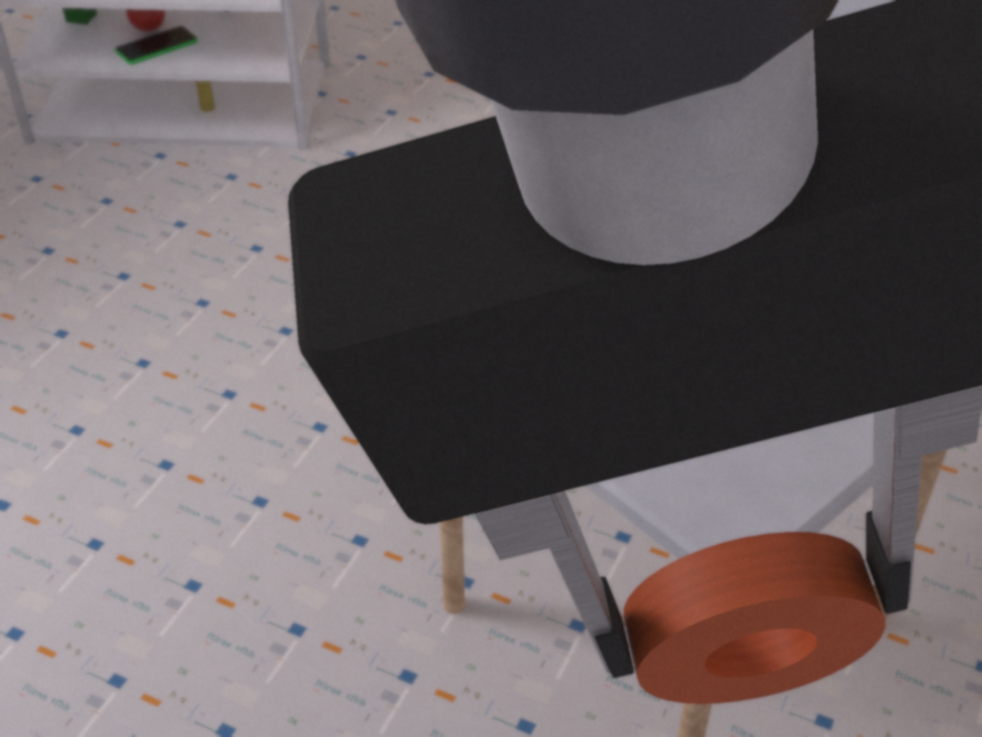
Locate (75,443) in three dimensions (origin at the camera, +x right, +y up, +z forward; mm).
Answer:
(-605, -110, 1851)

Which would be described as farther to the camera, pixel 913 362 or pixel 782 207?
pixel 913 362

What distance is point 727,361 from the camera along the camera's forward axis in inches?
8.43

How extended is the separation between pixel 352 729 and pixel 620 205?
4.658ft

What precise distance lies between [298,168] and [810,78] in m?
2.241

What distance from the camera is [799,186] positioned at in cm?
19.0

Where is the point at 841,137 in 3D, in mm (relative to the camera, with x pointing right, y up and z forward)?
(55, 36, 198)

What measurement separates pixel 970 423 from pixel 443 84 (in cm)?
238.4

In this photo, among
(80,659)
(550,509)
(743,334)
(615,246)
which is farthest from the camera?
(80,659)

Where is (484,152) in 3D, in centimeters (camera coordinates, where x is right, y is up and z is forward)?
(-0.1, 3.6, 21.4)

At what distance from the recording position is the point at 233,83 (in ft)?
8.378

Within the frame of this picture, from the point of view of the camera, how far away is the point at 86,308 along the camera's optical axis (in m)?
2.070

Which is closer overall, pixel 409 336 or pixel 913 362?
pixel 409 336

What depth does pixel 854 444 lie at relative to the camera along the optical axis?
4.000 feet

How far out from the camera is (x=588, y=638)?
1.606m

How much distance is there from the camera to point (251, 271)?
2.140 m

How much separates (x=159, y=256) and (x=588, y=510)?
89.8cm

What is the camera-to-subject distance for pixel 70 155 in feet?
7.838

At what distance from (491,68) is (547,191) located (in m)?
0.035

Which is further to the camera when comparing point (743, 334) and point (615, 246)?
point (743, 334)

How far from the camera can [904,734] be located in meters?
1.507

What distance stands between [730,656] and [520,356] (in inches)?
7.85

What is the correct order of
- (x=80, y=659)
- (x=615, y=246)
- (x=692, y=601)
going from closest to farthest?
(x=615, y=246) < (x=692, y=601) < (x=80, y=659)
